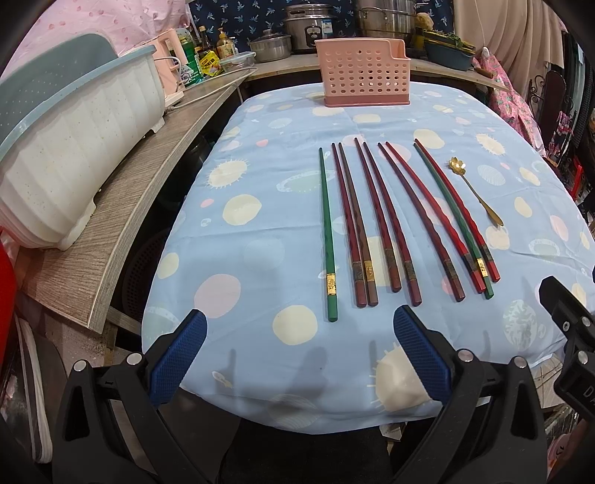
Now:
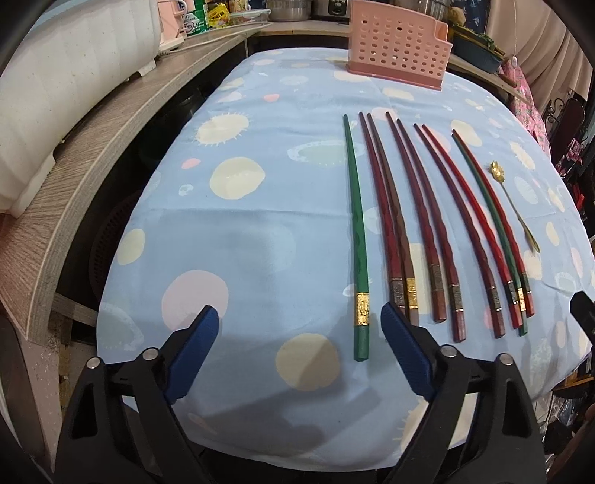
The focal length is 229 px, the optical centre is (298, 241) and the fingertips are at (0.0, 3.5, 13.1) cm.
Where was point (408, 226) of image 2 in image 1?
[367, 225]
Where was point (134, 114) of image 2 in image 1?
[159, 168]
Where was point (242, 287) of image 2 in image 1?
[249, 281]
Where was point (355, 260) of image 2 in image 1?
[325, 253]
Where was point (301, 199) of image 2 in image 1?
[287, 218]
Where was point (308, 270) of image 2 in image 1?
[293, 264]
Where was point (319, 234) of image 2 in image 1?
[300, 240]
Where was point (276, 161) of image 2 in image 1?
[269, 193]
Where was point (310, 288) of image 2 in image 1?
[295, 275]
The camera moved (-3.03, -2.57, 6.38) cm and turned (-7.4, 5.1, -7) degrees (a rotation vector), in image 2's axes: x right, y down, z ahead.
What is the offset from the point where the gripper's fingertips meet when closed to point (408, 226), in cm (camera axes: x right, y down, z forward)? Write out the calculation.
Same point in image 1: (367, 225)
Lens distortion: too large to triangulate
Depth by eye ~ 15.7 cm
Right of the camera ~ 8.2 cm
Down from the camera ~ -1.1 cm
Offset = (right, down, depth) - fingertips = (8.2, -1.1, 15.7) - (0.0, 3.5, 13.1) = (8.2, -4.6, 2.6) cm
Between the fingers? no
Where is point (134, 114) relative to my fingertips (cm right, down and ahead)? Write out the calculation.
Same point in image 1: (159, 168)
Lens distortion: too large to triangulate
Depth by eye ~ 14.7 cm
Right of the camera ~ -15.3 cm
Down from the camera ~ -11.8 cm
Offset = (right, down, depth) - fingertips = (-15.3, -11.8, 14.7) - (0.0, 3.5, 13.1) = (-15.3, -15.3, 1.6) cm
Between the fingers? no
